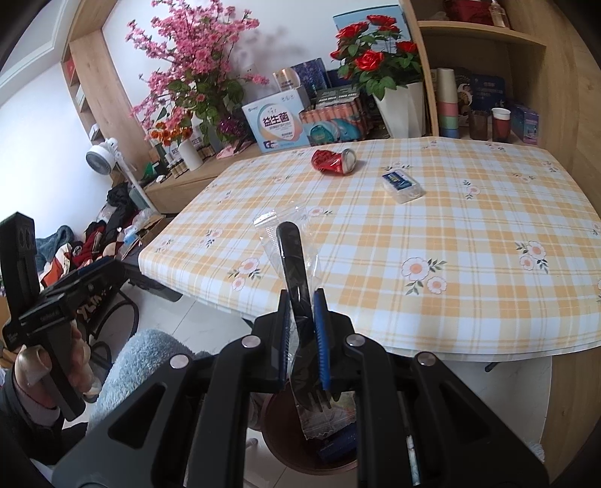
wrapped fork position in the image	column 300, row 296
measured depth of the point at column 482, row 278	229 millimetres.
